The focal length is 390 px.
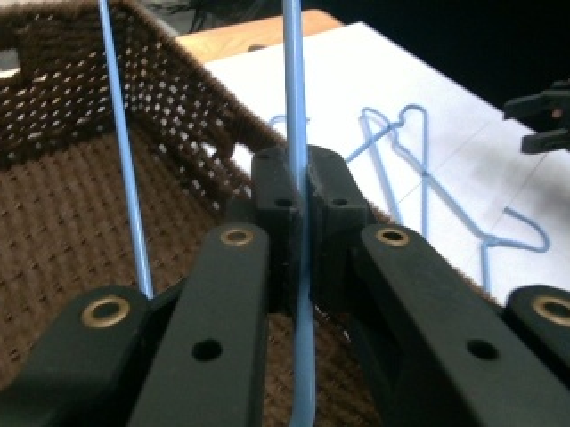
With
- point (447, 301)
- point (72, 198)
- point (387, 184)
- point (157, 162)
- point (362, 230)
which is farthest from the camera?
point (387, 184)

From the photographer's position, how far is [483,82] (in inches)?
35.82

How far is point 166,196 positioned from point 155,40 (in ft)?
0.41

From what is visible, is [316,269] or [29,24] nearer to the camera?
[316,269]

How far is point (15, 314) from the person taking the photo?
23.5cm

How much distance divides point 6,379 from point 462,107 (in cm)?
65.4

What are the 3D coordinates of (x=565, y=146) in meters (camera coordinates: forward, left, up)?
(0.429, -0.302, 0.072)

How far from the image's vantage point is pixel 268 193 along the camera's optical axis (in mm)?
94

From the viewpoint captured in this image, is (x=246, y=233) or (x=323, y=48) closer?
(x=246, y=233)

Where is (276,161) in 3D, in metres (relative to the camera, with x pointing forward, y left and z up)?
(0.114, 0.002, 0.015)

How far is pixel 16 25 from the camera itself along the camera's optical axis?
25.4 centimetres

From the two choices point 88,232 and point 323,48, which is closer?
point 88,232

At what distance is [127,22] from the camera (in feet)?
1.01

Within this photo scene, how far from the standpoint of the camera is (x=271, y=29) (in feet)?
2.14

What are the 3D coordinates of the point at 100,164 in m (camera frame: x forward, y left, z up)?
(0.331, 0.163, 0.043)

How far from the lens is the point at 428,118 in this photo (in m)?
0.57

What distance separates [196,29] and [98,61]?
5.523 feet

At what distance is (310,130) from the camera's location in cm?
46.1

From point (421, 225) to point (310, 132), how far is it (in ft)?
0.53

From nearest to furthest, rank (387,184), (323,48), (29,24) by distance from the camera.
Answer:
(29,24) → (387,184) → (323,48)

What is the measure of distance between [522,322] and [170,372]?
0.05 meters

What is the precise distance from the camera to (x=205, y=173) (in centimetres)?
31.4

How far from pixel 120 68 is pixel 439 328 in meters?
0.36
